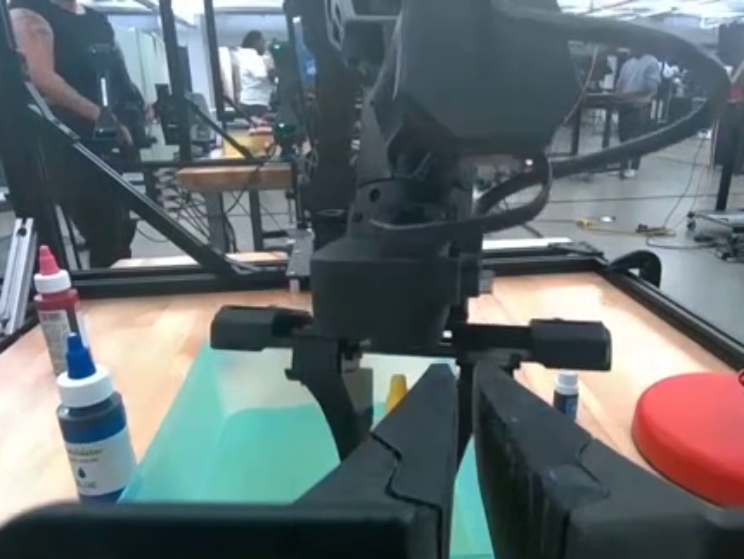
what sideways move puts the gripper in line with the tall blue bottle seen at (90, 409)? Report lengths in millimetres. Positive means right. -169
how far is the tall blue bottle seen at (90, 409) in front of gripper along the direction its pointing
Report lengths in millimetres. 146
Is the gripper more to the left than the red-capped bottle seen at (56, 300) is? No.
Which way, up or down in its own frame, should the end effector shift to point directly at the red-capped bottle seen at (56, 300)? down
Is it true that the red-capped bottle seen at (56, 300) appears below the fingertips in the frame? No.
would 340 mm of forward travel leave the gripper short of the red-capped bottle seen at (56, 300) No.
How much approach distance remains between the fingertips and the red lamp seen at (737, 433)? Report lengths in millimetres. 230
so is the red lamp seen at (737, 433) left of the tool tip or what No.
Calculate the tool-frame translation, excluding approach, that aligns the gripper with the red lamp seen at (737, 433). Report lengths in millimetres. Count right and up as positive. (212, -154)
